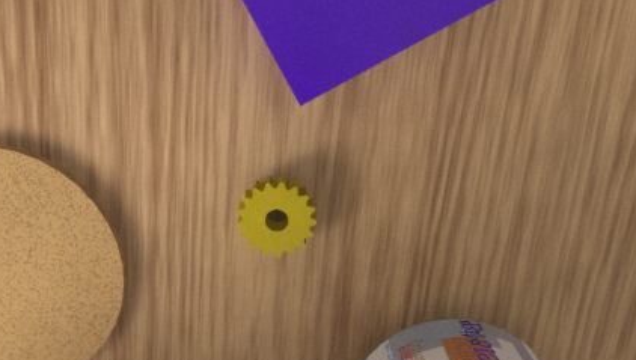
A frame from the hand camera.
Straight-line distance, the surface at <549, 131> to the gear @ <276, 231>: 9.6 cm.
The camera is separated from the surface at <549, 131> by 22.6 cm.
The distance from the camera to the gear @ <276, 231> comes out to 22.3 cm.
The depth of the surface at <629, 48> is 22.0 cm.
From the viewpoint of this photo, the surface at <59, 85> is 21.5 cm away.
